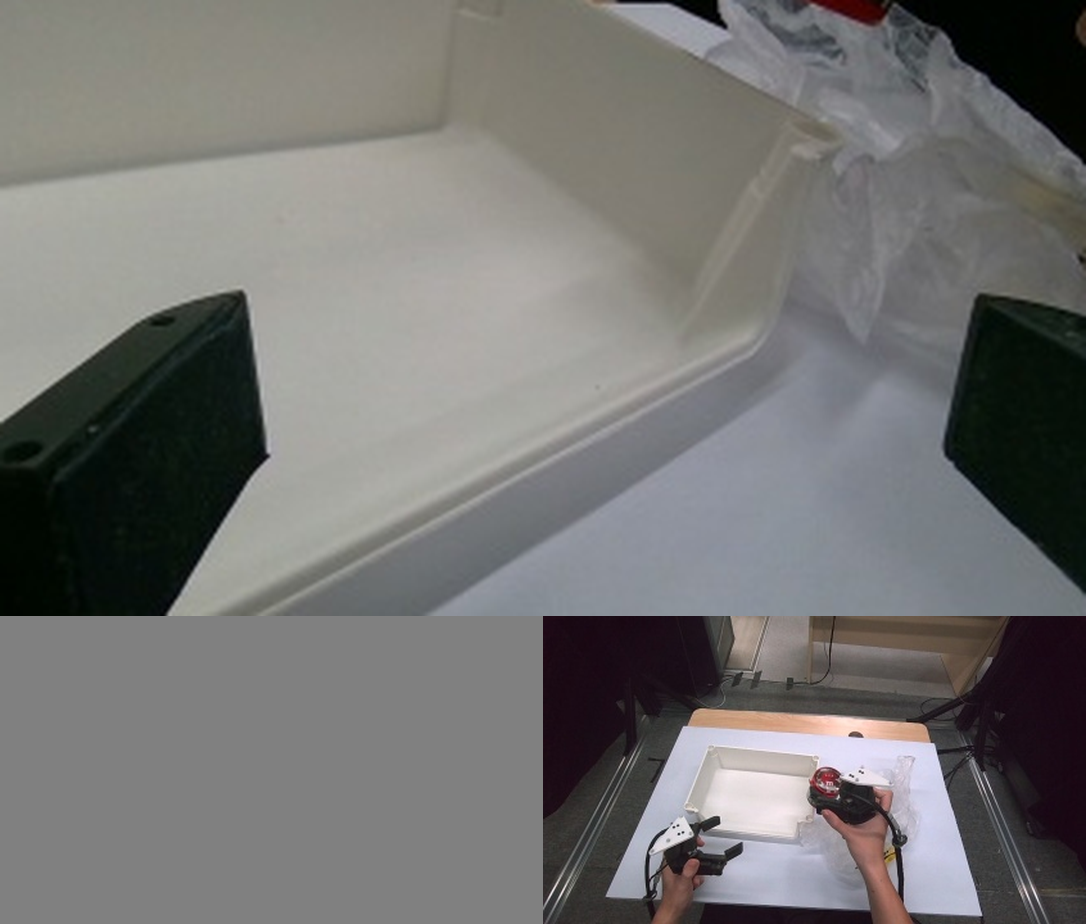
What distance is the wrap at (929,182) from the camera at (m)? ~0.247 m
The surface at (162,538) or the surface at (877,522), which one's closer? the surface at (162,538)
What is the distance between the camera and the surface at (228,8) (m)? ~0.255 m
